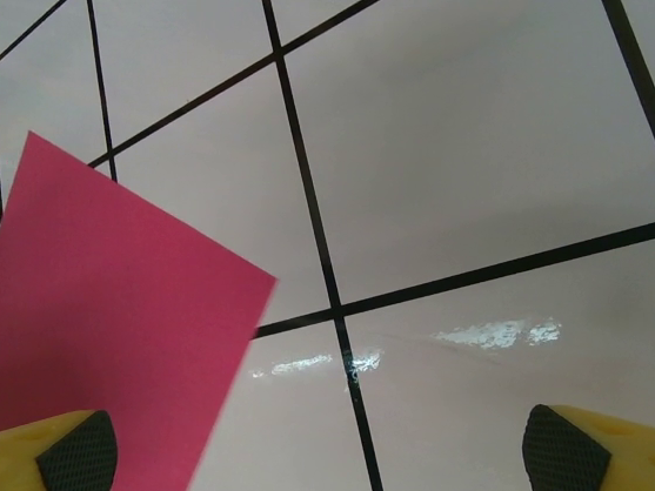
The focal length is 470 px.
what is distance of pixel (574, 161) to the camera
In inches, please. A rough figure will do. Just the number. 5
Does pixel (395, 438) or pixel (35, 302) sit farther from the camera? pixel (35, 302)
Say the depth of pixel (463, 162). In inches, please. A rough figure will do. Just the number. 6
What depth does the camera see pixel (600, 189) at, in inches? A rough figure will do. Just the number. 5
Please give distance of pixel (463, 162) from pixel (35, 302). In inches, please. A rough figure will do. Just the number. 9
How distant is pixel (440, 166) from pixel (526, 475), in inches? A rough figure will do. Just the number. 4
